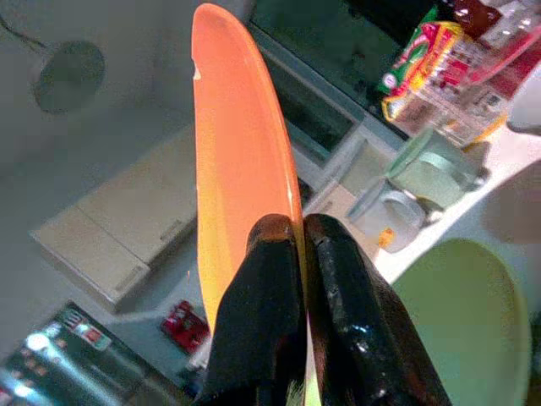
(1) Compared with the spot at pixel [496, 74], is the spot at pixel [447, 25] closer to the camera? Answer yes or no.
Solution: No.
(2) How far is the spot at pixel [435, 142] from where the picture was taken? Tell me briefly.
Solution: 40.0 cm from the camera.
(3) how far is it the spot at pixel [435, 142] to the spot at pixel [483, 24]
Tell me briefly.
Solution: Roughly 15.7 cm in a straight line.
(4) The spot at pixel [490, 112] is how far from the spot at pixel [401, 251]? Tell me briefly.
Solution: About 21.7 cm apart.
(5) How far from the spot at pixel [447, 25] is the spot at pixel [457, 15]? Tell me briefly.
Solution: 2.2 cm or so.
(6) Find the depth of the spot at pixel [457, 15]. Tell me briefly.
Solution: About 43.2 cm from the camera.
(7) What's the range from the camera to the spot at pixel [490, 112]? Tell me briefly.
Solution: Somewhere near 44.5 cm.
(8) Give the depth of the spot at pixel [483, 24] relative to the camera. Tell me briefly.
Solution: Approximately 40.7 cm.
